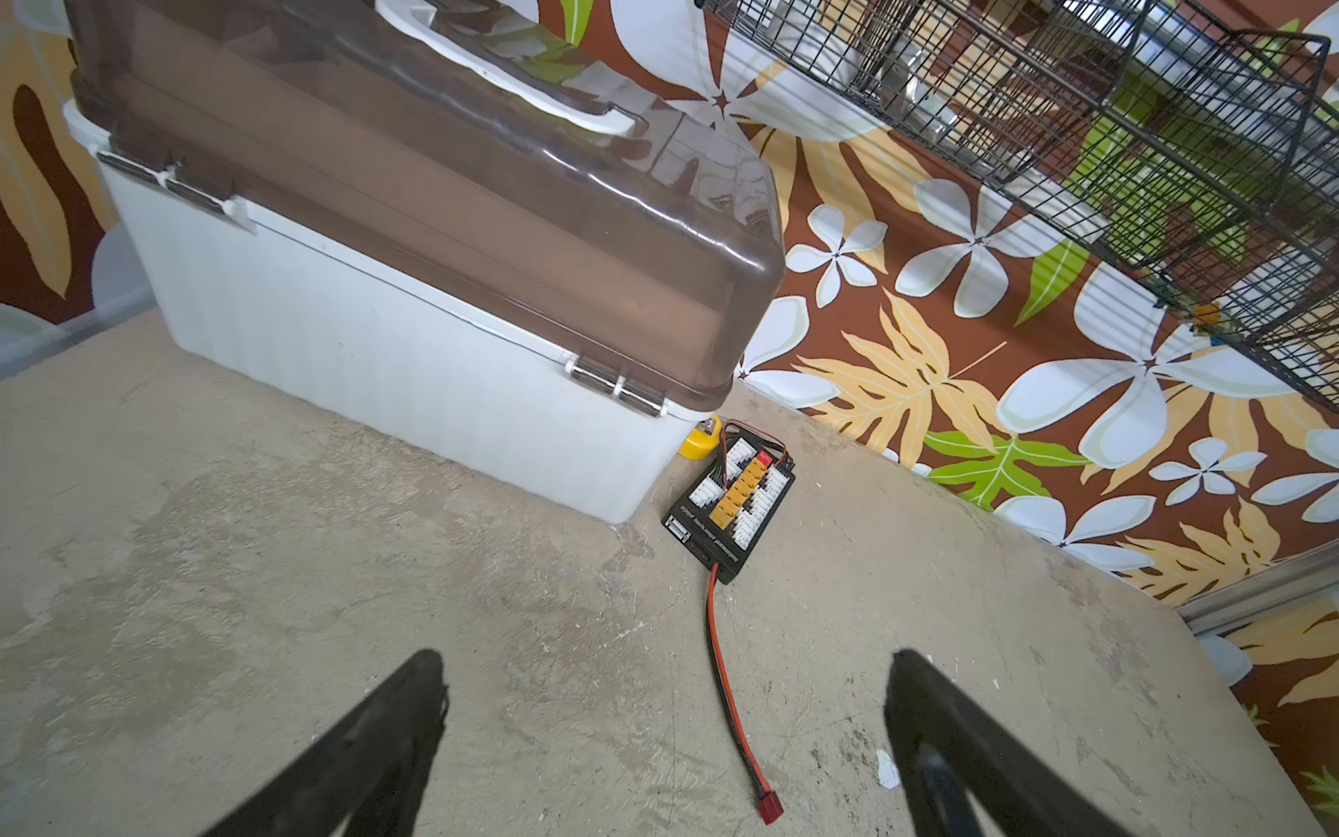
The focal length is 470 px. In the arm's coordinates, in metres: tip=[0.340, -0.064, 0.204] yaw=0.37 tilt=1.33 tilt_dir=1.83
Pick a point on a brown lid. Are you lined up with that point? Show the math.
Brown lid: at (611, 239)
Going straight down, the gripper lands: below the picture
Error right in the picture ≈ -0.027 m
Error up in the picture ≈ 0.168 m
Picture right, in the arm's axes = (cos(yaw), sin(yaw)) = (cos(0.37), sin(0.37)) = (0.932, 0.362)
Picture up, in the arm's axes = (-sin(yaw), cos(yaw)) = (-0.362, 0.932)
Move = error right × picture right + error up × picture up = -0.027 × (0.932, 0.362) + 0.168 × (-0.362, 0.932) = (-0.086, 0.147) m
Goal = tip + move = (0.340, -0.064) + (-0.086, 0.147) = (0.254, 0.083) m
Length of the move = √((-0.086)² + 0.147²) = 0.170 m
Lined up (within 0.02 m)? 0.170 ≥ 0.02, so no
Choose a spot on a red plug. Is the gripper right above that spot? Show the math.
Red plug: at (769, 806)
Going straight down, the gripper lands: below the picture
Error right in the picture ≈ 0.149 m
Error up in the picture ≈ 0.023 m
Picture right, in the arm's axes = (cos(yaw), sin(yaw)) = (cos(0.37), sin(0.37)) = (0.932, 0.362)
Picture up, in the arm's axes = (-sin(yaw), cos(yaw)) = (-0.362, 0.932)
Move = error right × picture right + error up × picture up = 0.149 × (0.932, 0.362) + 0.023 × (-0.362, 0.932) = (0.131, 0.075) m
Goal = tip + move = (0.340, -0.064) + (0.131, 0.075) = (0.471, 0.011) m
Length of the move = √(0.131² + 0.075²) = 0.151 m
Lined up (within 0.02 m)? 0.151 ≥ 0.02, so no
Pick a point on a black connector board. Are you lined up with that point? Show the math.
Black connector board: at (713, 542)
Going straight down, the gripper lands: below the picture
Error right in the picture ≈ 0.121 m
Error up in the picture ≈ 0.170 m
Picture right, in the arm's axes = (cos(yaw), sin(yaw)) = (cos(0.37), sin(0.37)) = (0.932, 0.362)
Picture up, in the arm's axes = (-sin(yaw), cos(yaw)) = (-0.362, 0.932)
Move = error right × picture right + error up × picture up = 0.121 × (0.932, 0.362) + 0.170 × (-0.362, 0.932) = (0.051, 0.202) m
Goal = tip + move = (0.340, -0.064) + (0.051, 0.202) = (0.391, 0.138) m
Length of the move = √(0.051² + 0.202²) = 0.208 m
Lined up (within 0.02 m)? 0.208 ≥ 0.02, so no
